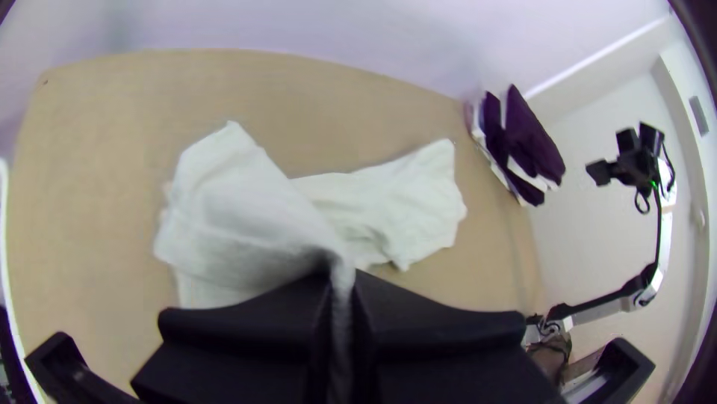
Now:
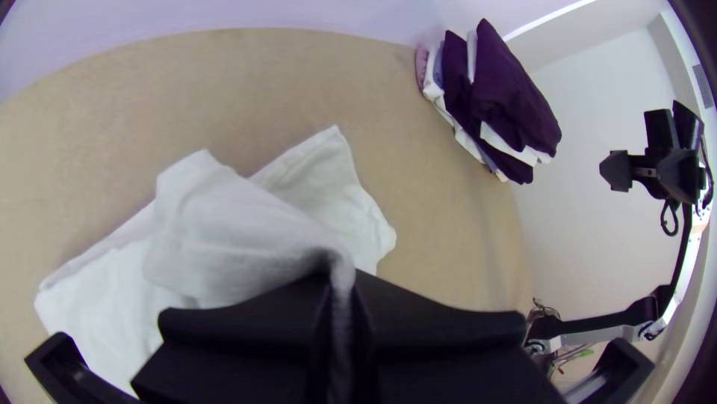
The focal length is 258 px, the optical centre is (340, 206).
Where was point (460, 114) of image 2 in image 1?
[494, 150]
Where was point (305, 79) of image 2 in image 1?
[410, 114]
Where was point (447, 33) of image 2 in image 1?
[487, 93]
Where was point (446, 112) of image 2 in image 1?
[485, 149]
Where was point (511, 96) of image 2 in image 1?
[528, 137]
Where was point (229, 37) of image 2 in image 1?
[368, 77]
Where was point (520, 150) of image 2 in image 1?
[534, 177]
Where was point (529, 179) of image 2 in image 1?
[541, 202]
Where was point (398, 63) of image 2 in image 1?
[455, 113]
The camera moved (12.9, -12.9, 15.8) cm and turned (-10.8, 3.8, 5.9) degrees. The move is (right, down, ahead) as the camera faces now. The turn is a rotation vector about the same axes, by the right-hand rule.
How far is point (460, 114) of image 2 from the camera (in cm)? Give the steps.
In image 1: (494, 150)
Lens distortion: too large to triangulate
Depth ≈ 40.4 cm
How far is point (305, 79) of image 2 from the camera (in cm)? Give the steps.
In image 1: (410, 114)
Lens distortion: too large to triangulate
Depth ≈ 29.0 cm
